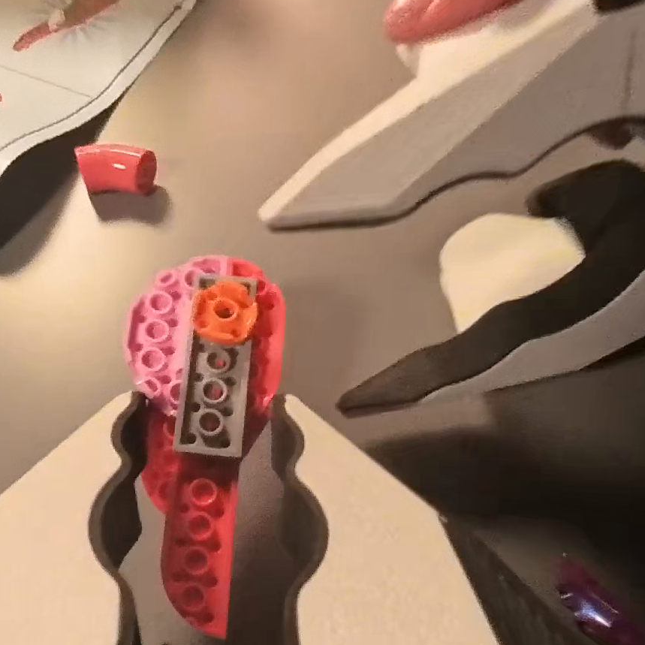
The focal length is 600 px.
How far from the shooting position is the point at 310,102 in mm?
275

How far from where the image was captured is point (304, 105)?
0.899ft

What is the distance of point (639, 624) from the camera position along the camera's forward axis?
0.532 ft

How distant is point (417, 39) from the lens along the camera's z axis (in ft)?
0.500

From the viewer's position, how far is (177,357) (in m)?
0.148

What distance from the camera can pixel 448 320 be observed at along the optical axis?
0.216 m

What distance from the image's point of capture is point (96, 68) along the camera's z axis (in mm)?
277

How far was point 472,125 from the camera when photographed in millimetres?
128
